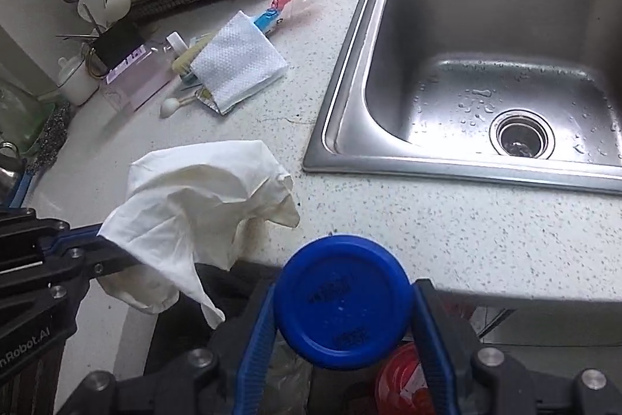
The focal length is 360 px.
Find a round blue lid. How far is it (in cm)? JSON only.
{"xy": [346, 302], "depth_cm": 10.8}
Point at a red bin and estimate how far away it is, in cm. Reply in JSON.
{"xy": [408, 388], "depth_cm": 76.7}
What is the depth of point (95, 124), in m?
0.439
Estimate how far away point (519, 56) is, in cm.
50.0
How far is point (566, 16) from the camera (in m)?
0.408
